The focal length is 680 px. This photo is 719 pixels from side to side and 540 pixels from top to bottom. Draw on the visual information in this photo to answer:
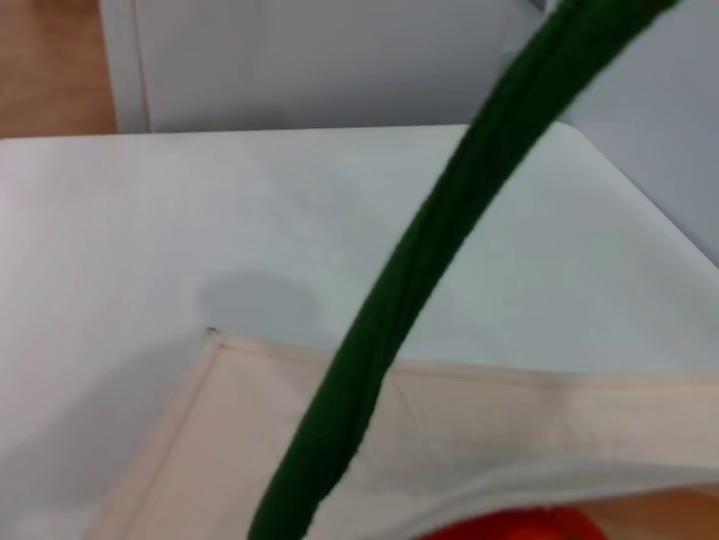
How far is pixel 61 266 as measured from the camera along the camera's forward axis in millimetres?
467

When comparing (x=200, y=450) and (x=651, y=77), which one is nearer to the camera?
(x=200, y=450)

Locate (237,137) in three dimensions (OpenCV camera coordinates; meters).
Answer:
(-0.121, -0.125, 0.635)

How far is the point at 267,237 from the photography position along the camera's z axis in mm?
508

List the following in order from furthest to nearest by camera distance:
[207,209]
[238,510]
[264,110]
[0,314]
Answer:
1. [264,110]
2. [207,209]
3. [0,314]
4. [238,510]

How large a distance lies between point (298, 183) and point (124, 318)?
0.664ft

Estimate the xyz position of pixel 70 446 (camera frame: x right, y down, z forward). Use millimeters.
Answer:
(-151, 88, 349)

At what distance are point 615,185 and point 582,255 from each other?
0.125m

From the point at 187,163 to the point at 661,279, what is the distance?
0.392 m

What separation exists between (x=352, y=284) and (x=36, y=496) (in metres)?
0.227

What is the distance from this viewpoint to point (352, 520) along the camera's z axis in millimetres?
322

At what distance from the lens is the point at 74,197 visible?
537 mm

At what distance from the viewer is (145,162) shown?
58.8 cm

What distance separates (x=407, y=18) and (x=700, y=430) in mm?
494

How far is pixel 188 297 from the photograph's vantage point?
448 mm

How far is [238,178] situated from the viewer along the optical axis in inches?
22.65

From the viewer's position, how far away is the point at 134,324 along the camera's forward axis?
16.71 inches

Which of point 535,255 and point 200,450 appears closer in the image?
point 200,450

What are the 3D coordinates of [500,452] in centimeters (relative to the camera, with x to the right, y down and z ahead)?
(7.0, 9.6, 36.1)

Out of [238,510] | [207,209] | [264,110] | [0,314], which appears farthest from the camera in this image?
[264,110]

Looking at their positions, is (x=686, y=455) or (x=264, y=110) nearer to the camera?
(x=686, y=455)

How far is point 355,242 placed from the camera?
509 mm

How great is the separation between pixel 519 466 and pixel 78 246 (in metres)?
0.334
